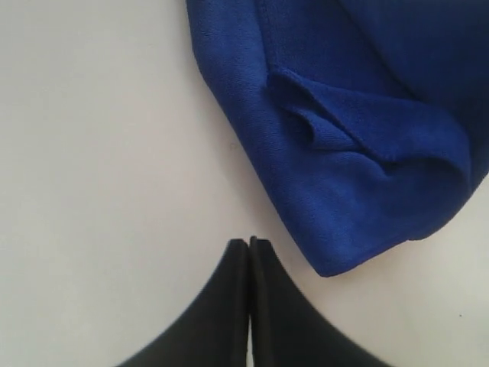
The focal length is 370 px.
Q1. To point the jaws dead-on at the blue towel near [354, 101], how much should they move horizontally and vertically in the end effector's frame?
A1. Jog 3.2 inches right and 0.7 inches up.

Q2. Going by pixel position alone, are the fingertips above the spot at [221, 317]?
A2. Yes.

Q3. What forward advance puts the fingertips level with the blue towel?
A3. Something like 7.2 inches.

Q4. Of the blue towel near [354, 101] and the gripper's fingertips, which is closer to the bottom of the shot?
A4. The gripper's fingertips are closer to the bottom edge than the blue towel near [354, 101].

